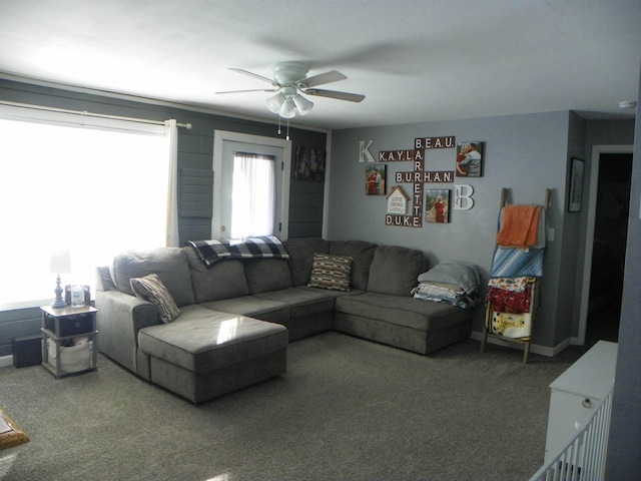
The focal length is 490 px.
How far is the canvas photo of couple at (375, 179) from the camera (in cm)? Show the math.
Edges: (375, 163), (375, 195)
True span ≈ 39.3 cm
Span in pixels = 195 - 163 = 32 px
Depth = focal length * true span / span in pixels = 490 * 39.3 / 32 = 601.8 cm
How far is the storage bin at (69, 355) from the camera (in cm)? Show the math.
Edges: (48, 355), (92, 355)
True span ≈ 34.5 cm
Span in pixels = 92 - 48 = 44 px
Depth = focal length * true span / span in pixels = 490 * 34.5 / 44 = 384.2 cm
